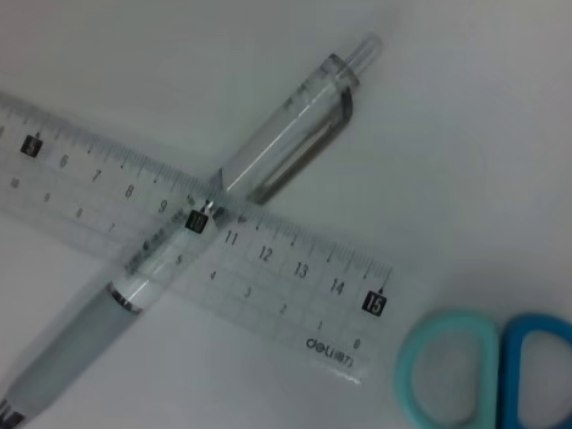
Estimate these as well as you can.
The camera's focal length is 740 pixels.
Q: Distance of the pen located at (284, 141) from the lens?
A) 12.7 inches B) 21.2 inches C) 4.6 inches D) 7.6 inches
A: D
Q: the scissors located at (504, 379) further than 4 inches from cam
A) Yes B) No
A: A
Q: Distance of the ruler located at (284, 269) from the lens?
A) 7.6 inches B) 3.8 inches C) 15.4 inches D) 31.1 inches
A: A
